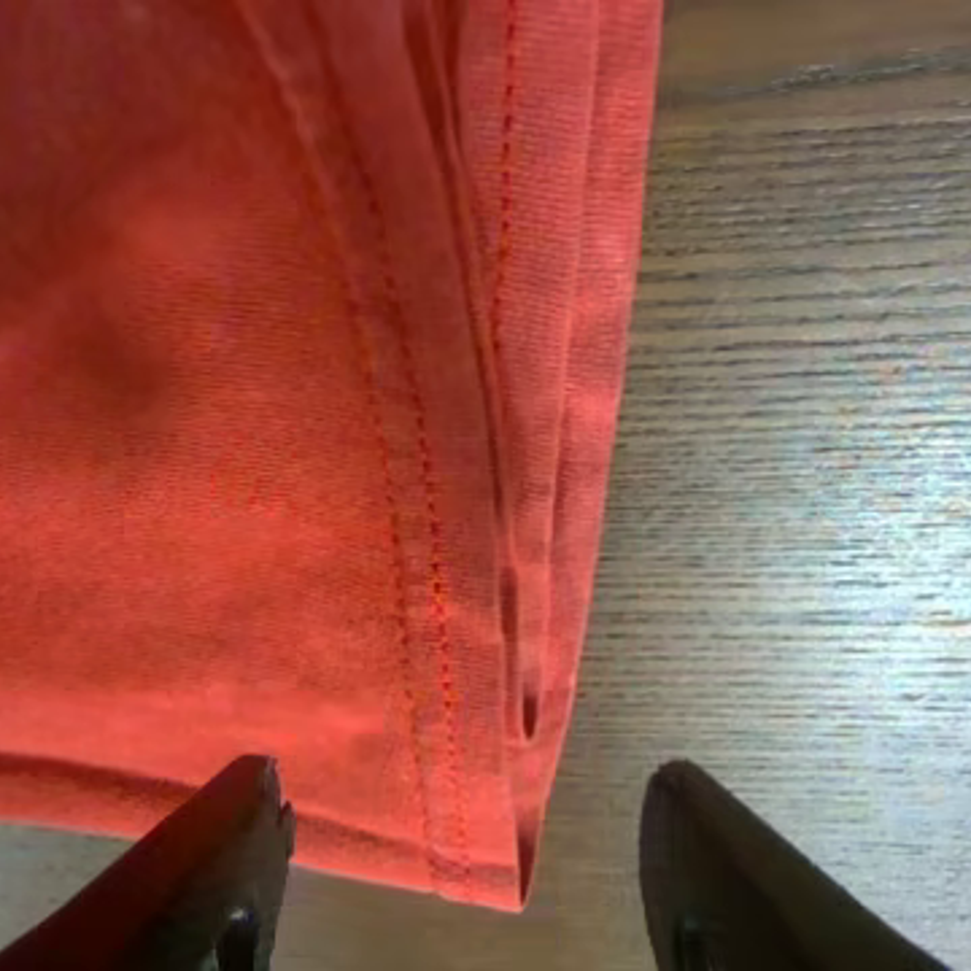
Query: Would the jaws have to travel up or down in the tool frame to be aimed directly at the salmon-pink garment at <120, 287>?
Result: up
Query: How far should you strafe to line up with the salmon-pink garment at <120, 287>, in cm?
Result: left 4.0 cm
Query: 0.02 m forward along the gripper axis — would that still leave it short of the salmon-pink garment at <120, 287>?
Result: yes
